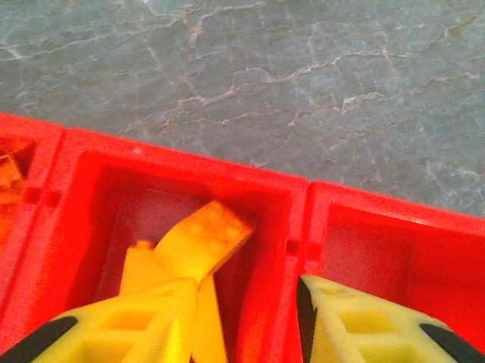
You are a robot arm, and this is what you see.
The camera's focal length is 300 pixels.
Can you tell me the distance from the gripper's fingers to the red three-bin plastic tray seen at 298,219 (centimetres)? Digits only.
5.9
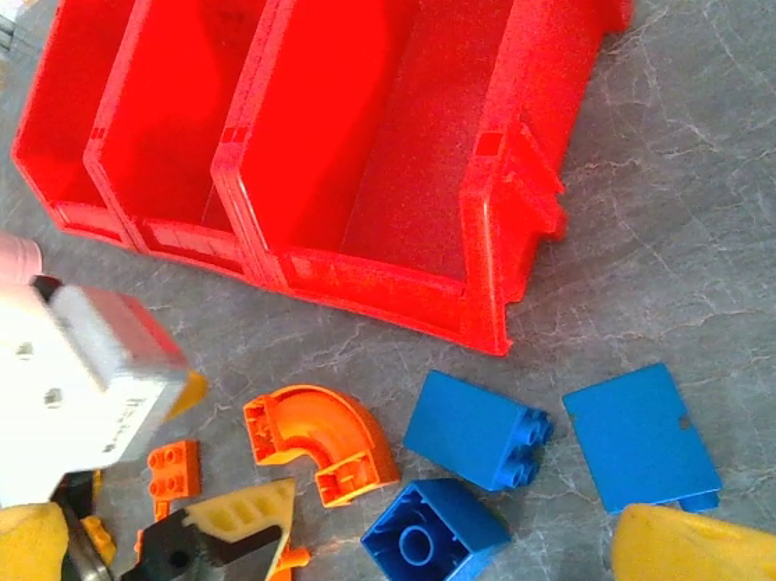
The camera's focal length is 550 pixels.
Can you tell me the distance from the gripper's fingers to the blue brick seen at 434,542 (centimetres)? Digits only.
10.5
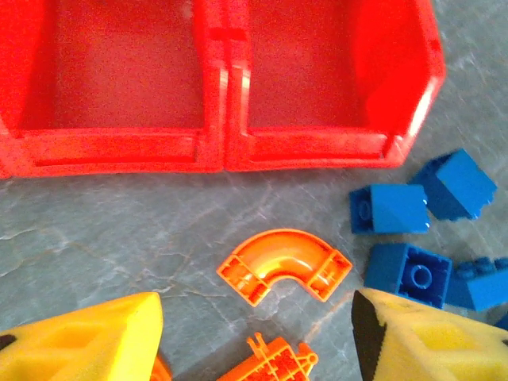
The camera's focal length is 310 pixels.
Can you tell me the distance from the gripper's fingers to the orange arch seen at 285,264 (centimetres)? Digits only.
11.4
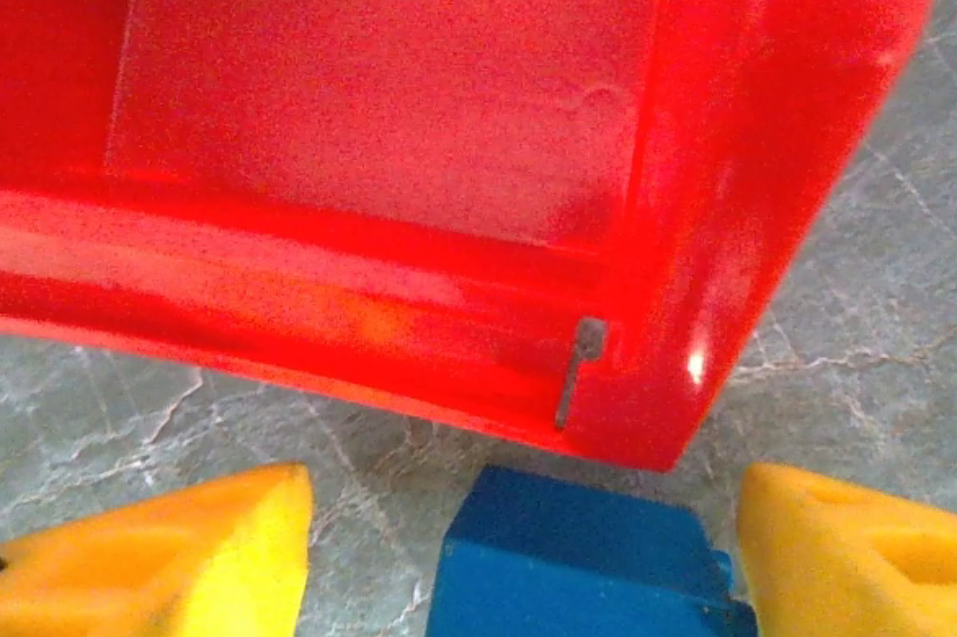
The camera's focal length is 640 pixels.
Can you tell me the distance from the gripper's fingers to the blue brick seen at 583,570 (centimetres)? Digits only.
1.4
